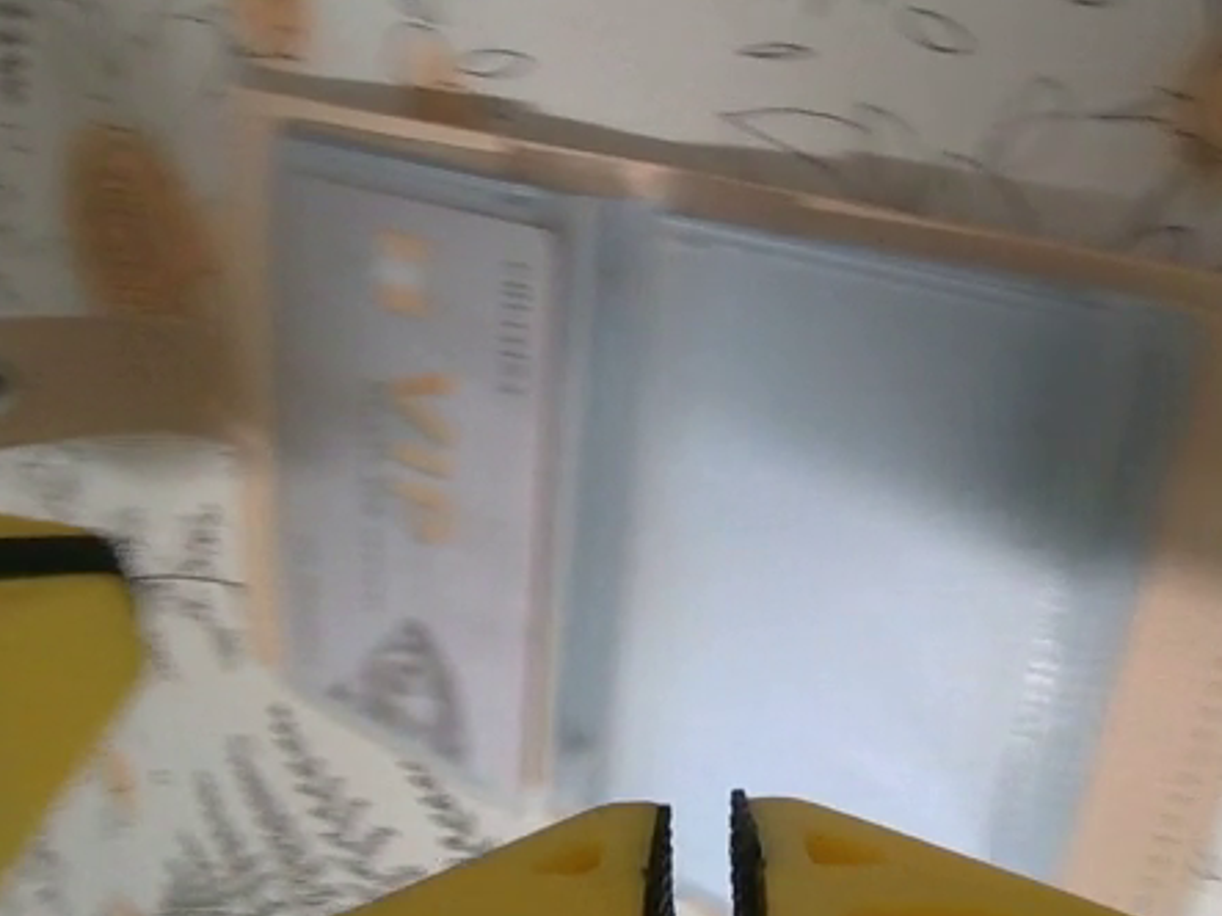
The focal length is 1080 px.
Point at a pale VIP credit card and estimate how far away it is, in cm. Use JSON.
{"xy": [409, 302], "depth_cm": 15.6}
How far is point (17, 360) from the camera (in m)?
0.167
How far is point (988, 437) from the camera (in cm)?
11.7
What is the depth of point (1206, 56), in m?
0.103
